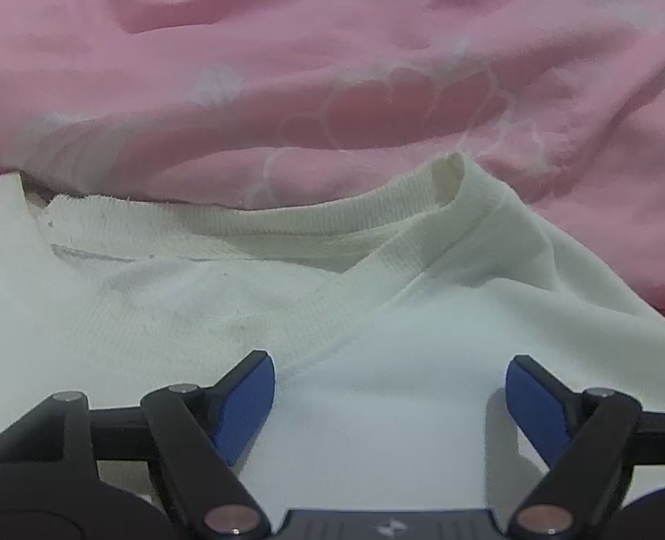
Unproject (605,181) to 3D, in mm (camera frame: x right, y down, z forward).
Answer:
(125, -40, 219)

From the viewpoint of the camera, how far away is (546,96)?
0.21 meters

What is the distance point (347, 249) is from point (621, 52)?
0.17 metres

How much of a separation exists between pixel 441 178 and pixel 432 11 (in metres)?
0.09

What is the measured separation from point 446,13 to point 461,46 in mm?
25

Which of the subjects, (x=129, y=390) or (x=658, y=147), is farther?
(x=658, y=147)

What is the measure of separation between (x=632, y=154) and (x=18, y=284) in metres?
0.27

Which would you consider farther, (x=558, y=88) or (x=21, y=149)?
(x=558, y=88)

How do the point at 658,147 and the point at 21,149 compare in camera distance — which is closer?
the point at 21,149

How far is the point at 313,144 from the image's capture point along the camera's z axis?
19.8cm

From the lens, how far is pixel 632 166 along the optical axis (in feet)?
0.73

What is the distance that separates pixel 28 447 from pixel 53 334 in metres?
0.07

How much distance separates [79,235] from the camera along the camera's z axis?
0.18m

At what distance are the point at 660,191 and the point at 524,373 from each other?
0.537ft

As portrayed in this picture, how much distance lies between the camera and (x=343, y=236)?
0.645 feet

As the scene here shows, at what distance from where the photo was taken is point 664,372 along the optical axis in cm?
16.3

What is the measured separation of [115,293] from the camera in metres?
0.16

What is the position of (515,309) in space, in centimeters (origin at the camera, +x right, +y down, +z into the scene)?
(6.6, 1.5, 18.3)

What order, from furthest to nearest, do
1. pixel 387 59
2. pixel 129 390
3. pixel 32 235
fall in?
pixel 387 59 > pixel 32 235 > pixel 129 390

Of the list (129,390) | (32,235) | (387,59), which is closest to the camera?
(129,390)

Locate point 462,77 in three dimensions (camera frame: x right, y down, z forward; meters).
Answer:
(0.053, -0.080, 0.206)

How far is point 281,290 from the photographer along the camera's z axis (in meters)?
0.18

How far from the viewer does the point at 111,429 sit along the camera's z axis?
0.09m
